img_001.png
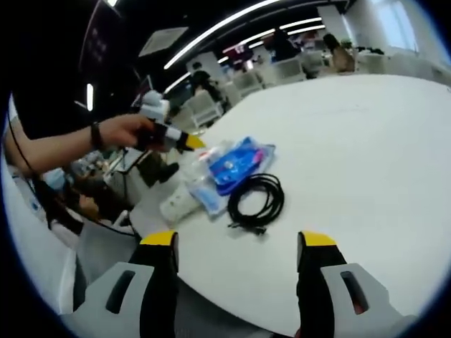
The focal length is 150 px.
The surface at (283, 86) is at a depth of 91.8 cm.
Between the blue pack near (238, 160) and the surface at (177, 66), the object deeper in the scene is the surface at (177, 66).
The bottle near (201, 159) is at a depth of 40.1 cm.
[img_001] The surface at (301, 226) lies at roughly 18.8 cm from the camera.
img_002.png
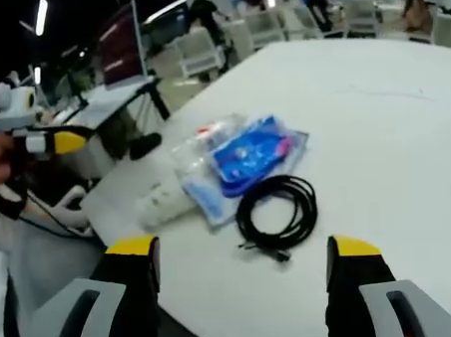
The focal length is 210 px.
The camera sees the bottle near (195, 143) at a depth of 38.6 cm.
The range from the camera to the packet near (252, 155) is 33.8 cm.
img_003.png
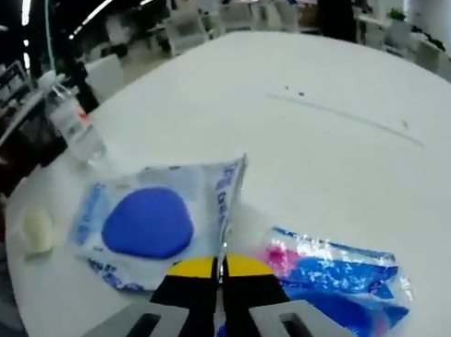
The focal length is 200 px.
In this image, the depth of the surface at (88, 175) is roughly 26.7 cm.
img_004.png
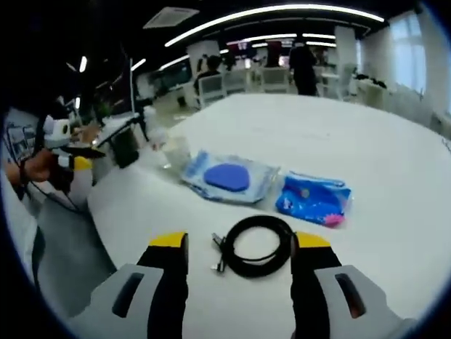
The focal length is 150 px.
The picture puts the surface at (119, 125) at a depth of 47.7 cm.
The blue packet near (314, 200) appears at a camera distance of 23.4 cm.
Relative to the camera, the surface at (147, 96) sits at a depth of 387.2 cm.
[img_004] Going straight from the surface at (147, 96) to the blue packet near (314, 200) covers 498.8 cm.
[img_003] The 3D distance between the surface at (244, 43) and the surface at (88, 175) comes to 65.3 cm.
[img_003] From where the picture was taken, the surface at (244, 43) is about 61.0 cm away.
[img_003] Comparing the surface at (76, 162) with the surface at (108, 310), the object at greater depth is the surface at (76, 162).
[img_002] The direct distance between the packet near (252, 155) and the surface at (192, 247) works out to 17.0 cm.
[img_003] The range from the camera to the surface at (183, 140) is 27.6 cm.
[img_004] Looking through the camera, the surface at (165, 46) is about 334.6 cm away.
